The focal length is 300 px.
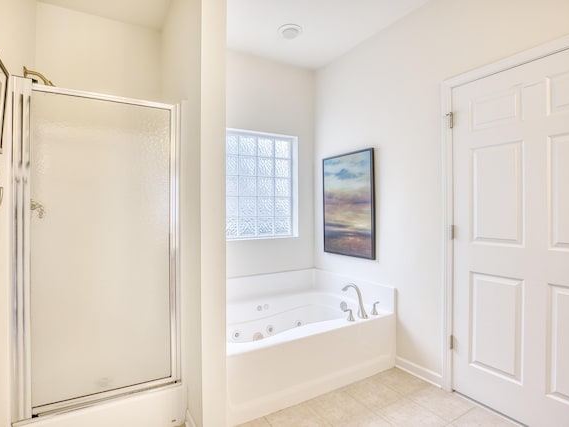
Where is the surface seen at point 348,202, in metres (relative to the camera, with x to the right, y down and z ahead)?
(0.62, -0.11, 2.94)

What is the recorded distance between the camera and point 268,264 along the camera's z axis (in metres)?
3.09

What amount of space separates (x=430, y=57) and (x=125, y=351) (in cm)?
287

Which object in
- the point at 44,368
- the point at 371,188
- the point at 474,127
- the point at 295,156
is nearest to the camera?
the point at 44,368

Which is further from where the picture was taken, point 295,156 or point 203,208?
point 295,156

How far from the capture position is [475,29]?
1.99 meters

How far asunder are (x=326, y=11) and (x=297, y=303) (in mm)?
2578

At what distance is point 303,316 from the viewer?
3.04m

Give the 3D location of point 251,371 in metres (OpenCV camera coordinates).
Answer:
(-0.20, 0.96, 1.81)

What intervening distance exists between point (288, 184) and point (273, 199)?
0.85 ft

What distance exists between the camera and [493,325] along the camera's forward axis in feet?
6.26

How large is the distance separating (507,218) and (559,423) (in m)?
1.11

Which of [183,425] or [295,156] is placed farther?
[295,156]

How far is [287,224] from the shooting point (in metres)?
3.31

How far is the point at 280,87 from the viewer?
315 cm

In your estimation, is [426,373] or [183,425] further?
[426,373]

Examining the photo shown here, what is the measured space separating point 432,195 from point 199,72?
70.6 inches

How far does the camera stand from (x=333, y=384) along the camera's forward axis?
215 centimetres

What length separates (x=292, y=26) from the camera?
2.52 m

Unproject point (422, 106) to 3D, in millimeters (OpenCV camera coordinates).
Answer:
(1046, -813, 2323)

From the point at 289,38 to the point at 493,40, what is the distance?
5.07 feet

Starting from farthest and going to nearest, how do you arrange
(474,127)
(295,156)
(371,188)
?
1. (295,156)
2. (371,188)
3. (474,127)

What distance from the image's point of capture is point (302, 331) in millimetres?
2137
